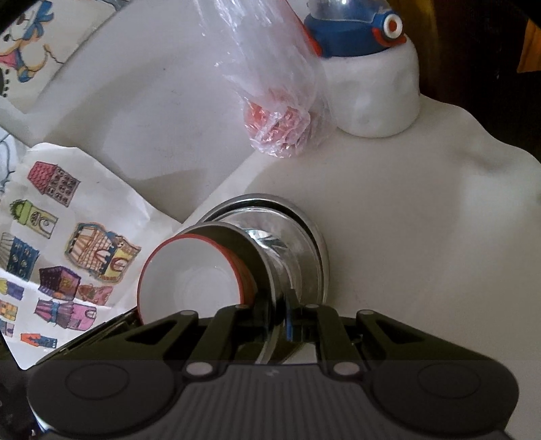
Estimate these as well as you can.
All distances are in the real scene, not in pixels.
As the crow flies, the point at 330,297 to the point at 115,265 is 27.6cm.
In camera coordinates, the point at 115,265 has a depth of 29.0cm.
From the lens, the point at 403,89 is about 17.8cm away.
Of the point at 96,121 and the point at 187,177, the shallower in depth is the point at 96,121.
